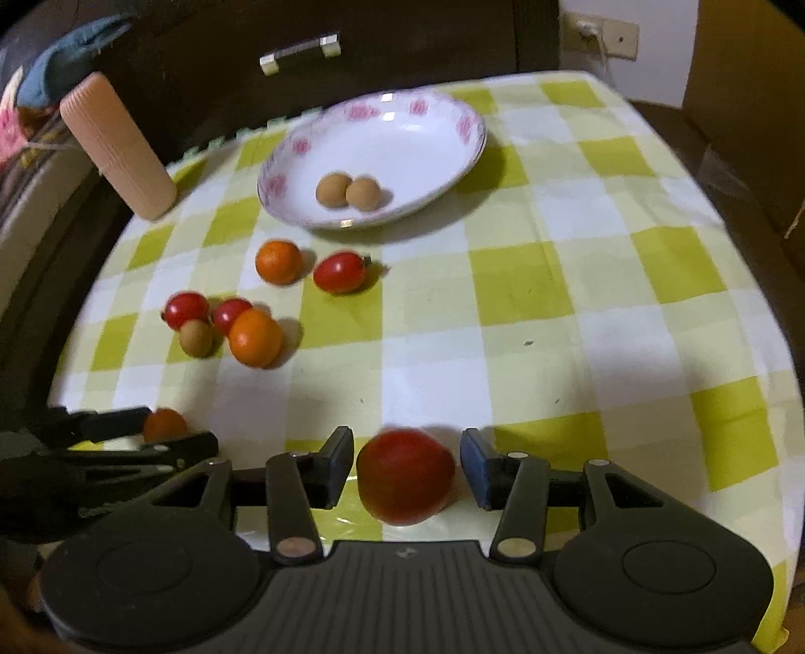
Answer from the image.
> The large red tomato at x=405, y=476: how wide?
3.6cm.
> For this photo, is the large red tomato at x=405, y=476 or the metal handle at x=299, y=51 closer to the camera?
The large red tomato.
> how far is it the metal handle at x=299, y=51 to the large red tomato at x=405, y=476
40.4cm.
